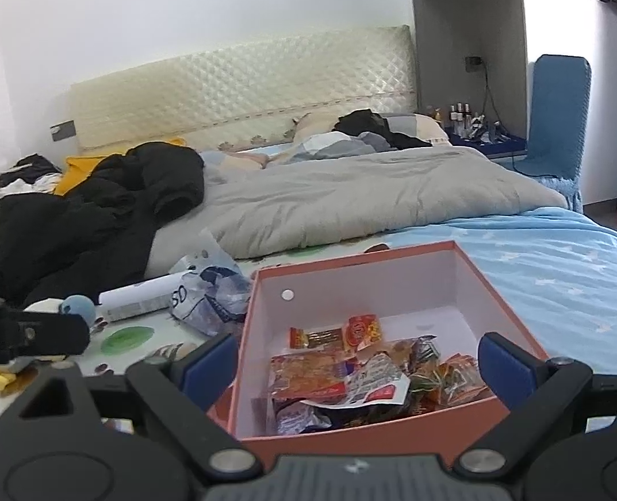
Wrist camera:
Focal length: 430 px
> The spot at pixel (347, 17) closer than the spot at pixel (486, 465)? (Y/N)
N
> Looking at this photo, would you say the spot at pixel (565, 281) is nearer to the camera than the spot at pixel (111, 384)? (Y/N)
N
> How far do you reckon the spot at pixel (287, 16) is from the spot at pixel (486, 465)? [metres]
2.18 metres
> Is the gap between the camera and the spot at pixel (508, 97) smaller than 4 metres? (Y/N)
Y
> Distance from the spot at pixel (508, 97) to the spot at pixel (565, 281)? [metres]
1.51 metres
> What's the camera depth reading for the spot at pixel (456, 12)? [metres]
1.85 metres
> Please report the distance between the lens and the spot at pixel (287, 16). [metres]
1.88 metres
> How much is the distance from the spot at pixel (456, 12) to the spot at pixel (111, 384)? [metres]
2.30 metres
